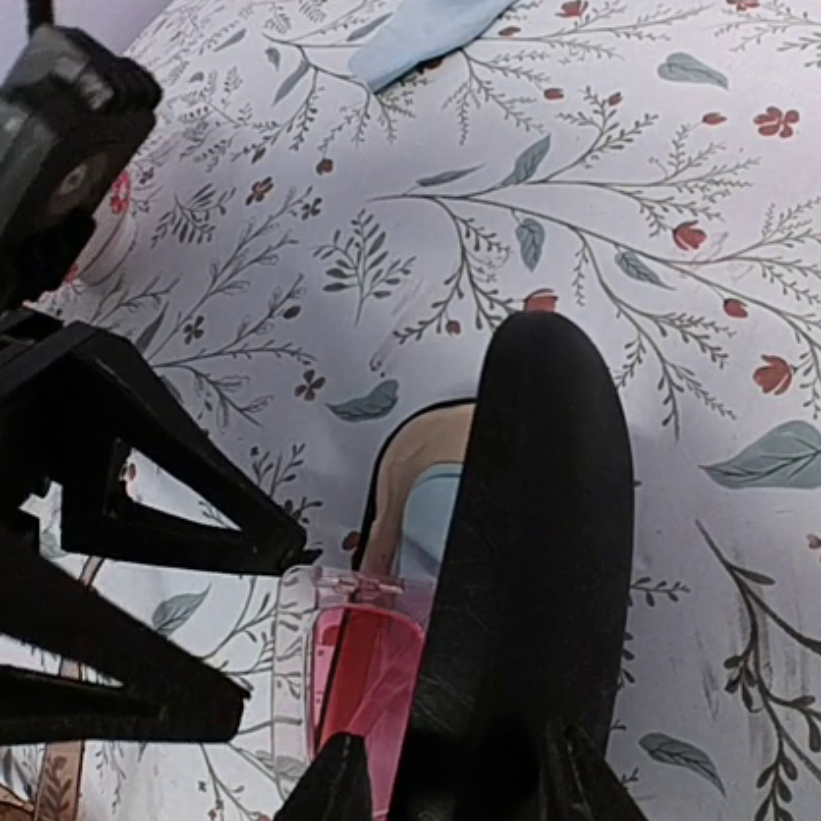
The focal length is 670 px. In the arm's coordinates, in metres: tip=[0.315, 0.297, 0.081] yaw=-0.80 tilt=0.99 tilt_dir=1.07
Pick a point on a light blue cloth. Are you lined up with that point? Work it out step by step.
Light blue cloth: at (456, 0)
Where the gripper would land if it went straight down: (453, 757)
Offset right in the picture ≈ -0.015 m
Offset up in the picture ≈ 0.327 m
Picture right, in the arm's axes = (cos(yaw), sin(yaw)) = (cos(-0.80), sin(-0.80)) = (0.697, -0.717)
Picture up, in the arm's axes = (-sin(yaw), cos(yaw)) = (0.717, 0.697)
Move = offset right * picture right + offset up * picture up = -0.015 * (0.697, -0.717) + 0.327 * (0.717, 0.697) = (0.224, 0.239) m
Target = tip + move = (0.315, 0.297) + (0.224, 0.239) = (0.539, 0.536) m
Length of the move = sqrt(0.224^2 + 0.239^2) = 0.328 m
Lined up (within 0.02 m)? 0.328 >= 0.02, so no
